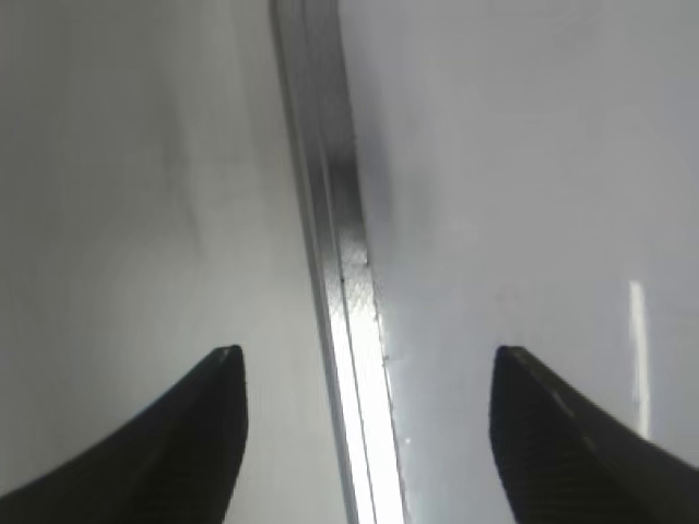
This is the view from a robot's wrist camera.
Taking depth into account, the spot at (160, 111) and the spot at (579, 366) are 7 inches apart.
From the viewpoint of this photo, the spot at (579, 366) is 8 inches away.
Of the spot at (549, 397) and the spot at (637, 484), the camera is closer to the spot at (637, 484).
